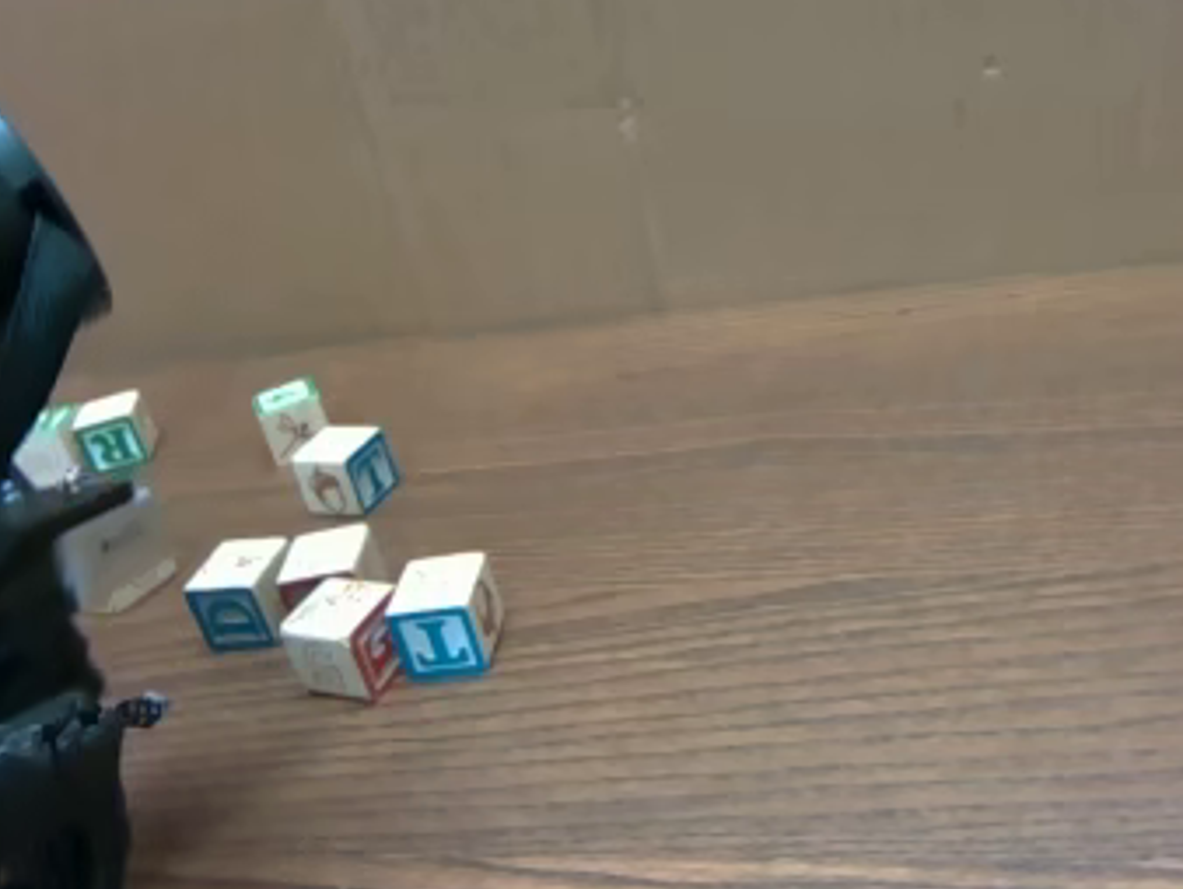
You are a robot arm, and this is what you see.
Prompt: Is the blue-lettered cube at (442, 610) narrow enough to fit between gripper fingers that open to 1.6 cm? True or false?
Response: false

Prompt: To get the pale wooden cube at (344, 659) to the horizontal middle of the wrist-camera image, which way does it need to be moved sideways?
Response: right

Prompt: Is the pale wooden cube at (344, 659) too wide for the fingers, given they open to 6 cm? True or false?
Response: false

